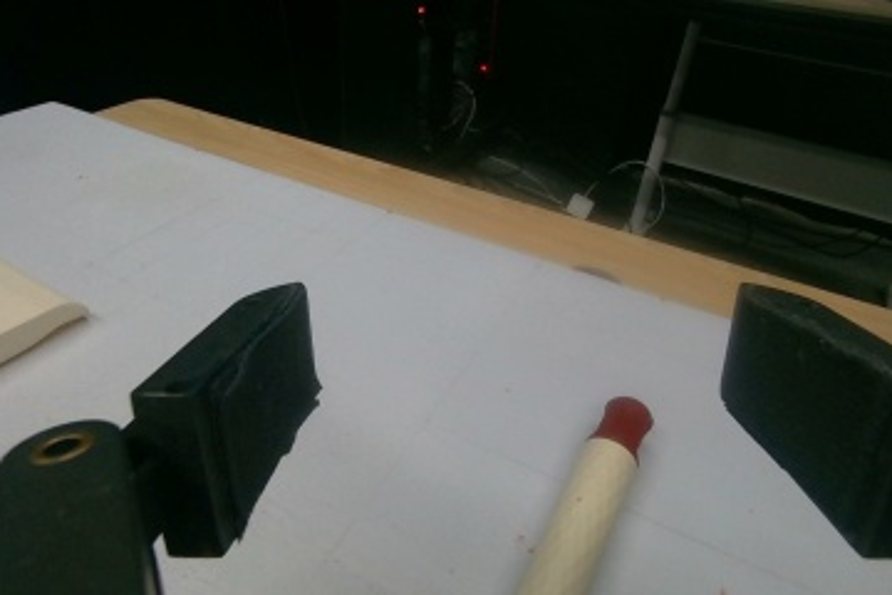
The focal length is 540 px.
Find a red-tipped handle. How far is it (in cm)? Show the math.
Pixel: (628, 422)
Endpoints: (606, 415), (644, 433)
Span in the image = sqrt((644 - 606)^2 + (433 - 415)^2) = 42 px
True span ≈ 1.7 cm
Depth = focal length * true span / span in the image = 540 * 1.7 / 42 = 21.9 cm
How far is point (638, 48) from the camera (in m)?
1.45
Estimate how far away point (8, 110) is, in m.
1.01
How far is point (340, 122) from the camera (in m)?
1.46
